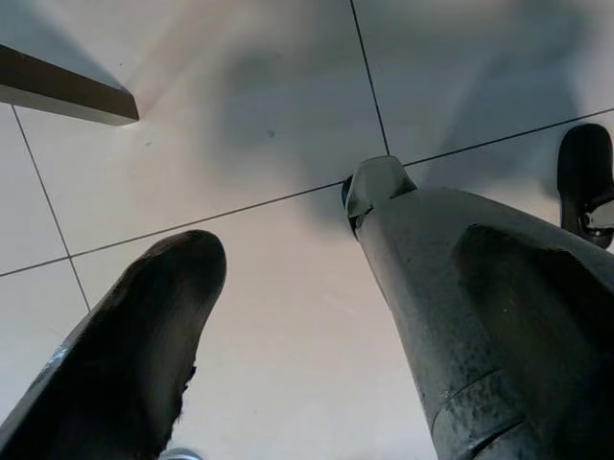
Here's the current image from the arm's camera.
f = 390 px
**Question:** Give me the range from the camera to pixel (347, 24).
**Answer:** 546 mm

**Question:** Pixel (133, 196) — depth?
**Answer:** 591 mm

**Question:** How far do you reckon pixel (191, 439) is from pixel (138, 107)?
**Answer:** 540 mm

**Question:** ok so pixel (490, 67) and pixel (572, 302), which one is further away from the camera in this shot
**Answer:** Pixel (490, 67)

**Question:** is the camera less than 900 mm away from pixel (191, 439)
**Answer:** Yes

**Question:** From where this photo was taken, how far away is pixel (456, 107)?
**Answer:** 561 mm

